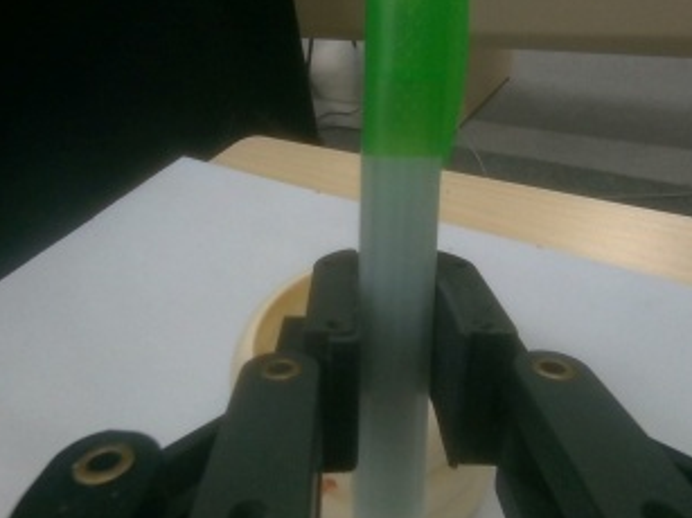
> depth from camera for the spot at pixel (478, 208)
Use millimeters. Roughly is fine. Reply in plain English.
Seen from the camera, the spot at pixel (478, 208) lies at a depth of 424 millimetres.
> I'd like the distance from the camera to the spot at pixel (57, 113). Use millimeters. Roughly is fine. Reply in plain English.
The distance from the camera to the spot at pixel (57, 113) is 531 millimetres.
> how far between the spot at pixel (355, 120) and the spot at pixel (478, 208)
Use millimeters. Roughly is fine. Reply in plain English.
distance from the spot at pixel (355, 120) to the spot at pixel (478, 208) is roughly 1784 millimetres
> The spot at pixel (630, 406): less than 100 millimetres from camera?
no
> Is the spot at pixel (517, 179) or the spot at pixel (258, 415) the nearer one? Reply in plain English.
Looking at the spot at pixel (517, 179) and the spot at pixel (258, 415), the camera sits closer to the spot at pixel (258, 415).
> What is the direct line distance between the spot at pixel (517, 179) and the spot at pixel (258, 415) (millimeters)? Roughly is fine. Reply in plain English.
The estimated distance from the spot at pixel (258, 415) to the spot at pixel (517, 179) is 1647 millimetres.
